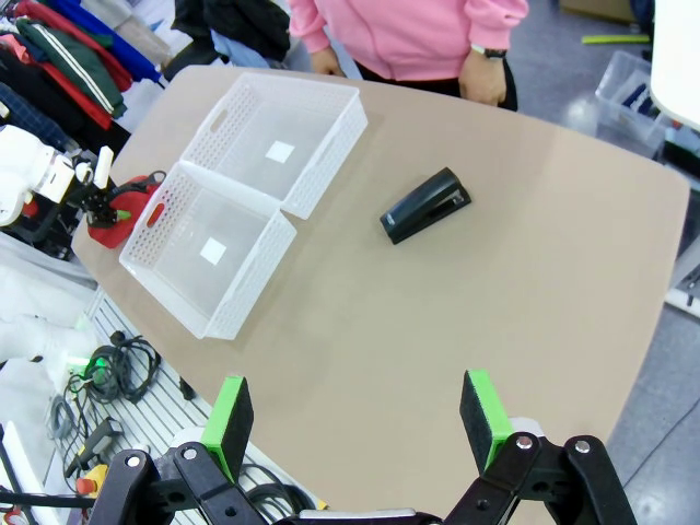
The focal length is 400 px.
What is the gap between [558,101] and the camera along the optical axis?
1.479 meters

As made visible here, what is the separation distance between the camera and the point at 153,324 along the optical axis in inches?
25.84

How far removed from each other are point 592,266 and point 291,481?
57.1 centimetres

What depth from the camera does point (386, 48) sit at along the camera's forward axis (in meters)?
0.660

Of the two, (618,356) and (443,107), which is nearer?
(618,356)

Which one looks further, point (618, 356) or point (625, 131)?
point (625, 131)

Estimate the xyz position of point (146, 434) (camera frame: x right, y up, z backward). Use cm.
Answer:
(-45.8, -36.9, -75.5)

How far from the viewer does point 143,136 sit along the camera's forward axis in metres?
0.910

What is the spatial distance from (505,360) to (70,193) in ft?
2.430

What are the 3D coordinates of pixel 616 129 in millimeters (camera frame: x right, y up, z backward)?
(1117, 590, -1336)

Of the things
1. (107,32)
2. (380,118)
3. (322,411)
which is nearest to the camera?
(322,411)

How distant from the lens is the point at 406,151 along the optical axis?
0.570 m

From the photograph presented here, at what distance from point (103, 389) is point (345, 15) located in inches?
38.96

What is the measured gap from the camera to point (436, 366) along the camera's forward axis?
45.2 cm

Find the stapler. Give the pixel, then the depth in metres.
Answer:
(427, 205), 0.479 metres

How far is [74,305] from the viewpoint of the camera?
71.41 inches

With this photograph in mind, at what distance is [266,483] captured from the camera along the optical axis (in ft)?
2.001

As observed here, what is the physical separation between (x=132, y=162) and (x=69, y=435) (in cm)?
78.2
